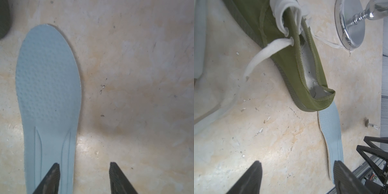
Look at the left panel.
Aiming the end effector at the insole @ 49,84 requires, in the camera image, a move up.
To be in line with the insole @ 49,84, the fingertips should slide 5 cm left.
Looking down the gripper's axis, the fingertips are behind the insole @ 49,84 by 7 cm.
